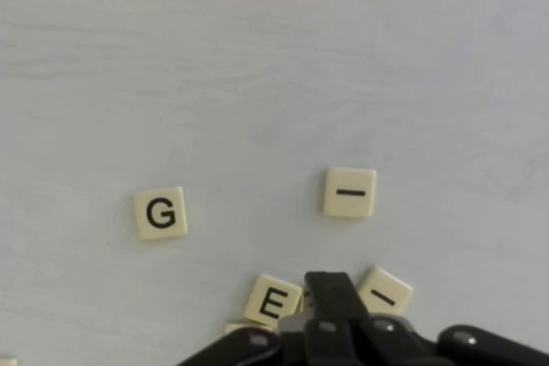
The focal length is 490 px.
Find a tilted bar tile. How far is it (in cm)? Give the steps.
Position in the image: (385, 291)
Endpoints: (358, 282), (406, 306)
Size in pixels = √((406 - 358)² + (306 - 282)²) = 54 px
Physical size ≈ 2.1 cm
Distance from the camera = focal length · physical size / size in pixels = 490 · 2.1 / 54 = 19.1 cm
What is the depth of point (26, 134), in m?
0.184
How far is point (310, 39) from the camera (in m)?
0.182
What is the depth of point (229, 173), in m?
0.189
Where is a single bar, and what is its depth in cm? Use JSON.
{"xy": [350, 193], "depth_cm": 18.8}
